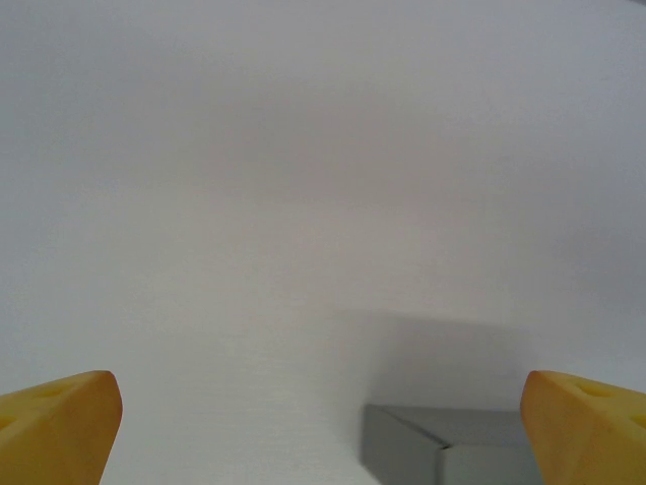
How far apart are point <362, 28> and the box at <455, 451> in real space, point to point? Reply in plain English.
About 33.1cm.
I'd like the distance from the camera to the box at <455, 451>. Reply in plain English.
It's roughly 17.8cm from the lens.
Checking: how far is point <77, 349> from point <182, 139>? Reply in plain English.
Close to 15.7cm.
